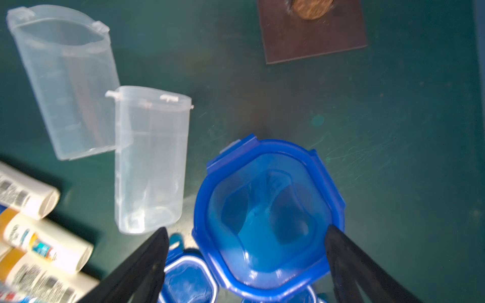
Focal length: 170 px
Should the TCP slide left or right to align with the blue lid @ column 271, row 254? In the photo, the blue lid @ column 271, row 254 is found to the right of the gripper.
